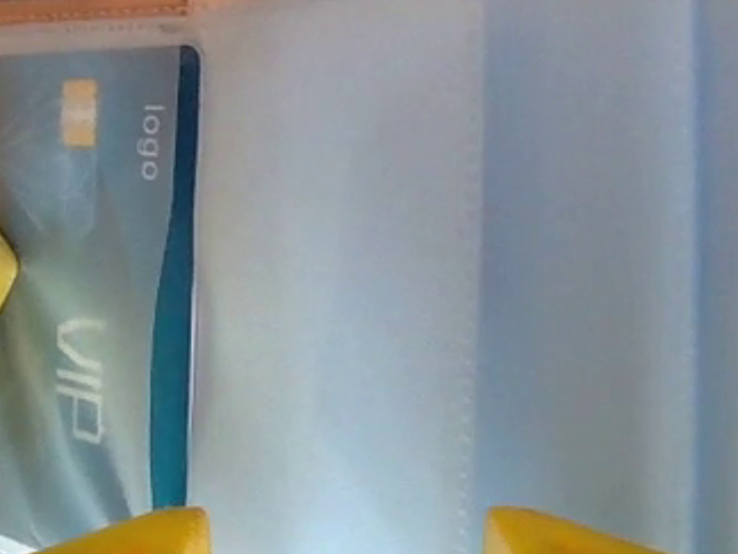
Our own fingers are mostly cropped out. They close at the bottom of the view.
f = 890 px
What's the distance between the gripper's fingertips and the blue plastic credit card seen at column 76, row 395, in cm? 6.8 centimetres
